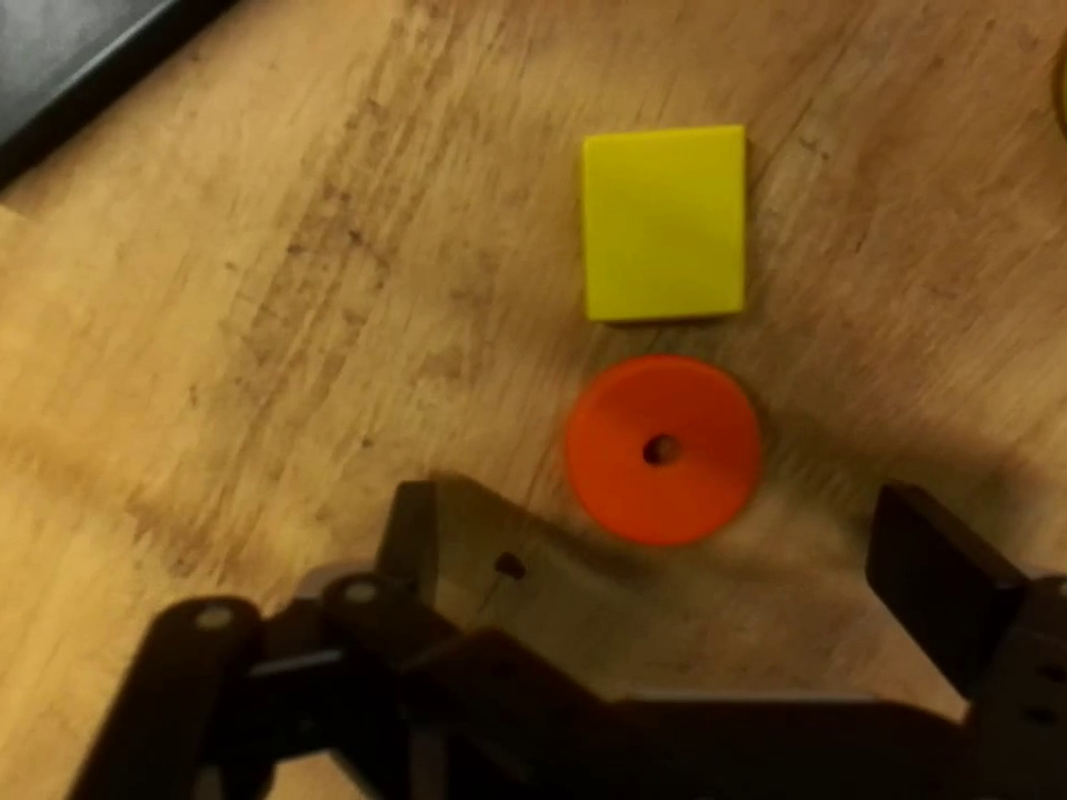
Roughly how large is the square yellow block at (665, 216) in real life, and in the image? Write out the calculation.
Real size ≈ 3.1 cm
Edge pixels: (663, 131), (668, 318)
Apparent size = √((668 - 663)² + (318 - 131)²) = 187 px
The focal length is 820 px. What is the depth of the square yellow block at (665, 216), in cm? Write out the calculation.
Distance = focal length · real size / apparent size = 820 · 3.1 / 187 = 13.6 cm
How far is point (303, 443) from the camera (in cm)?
16.0
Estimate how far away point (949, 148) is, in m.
0.147
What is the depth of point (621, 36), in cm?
14.3
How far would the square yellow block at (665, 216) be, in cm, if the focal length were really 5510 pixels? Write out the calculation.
Distance = focal length · real size / apparent size = 5510 · 3.1 / 187 = 91.3 cm
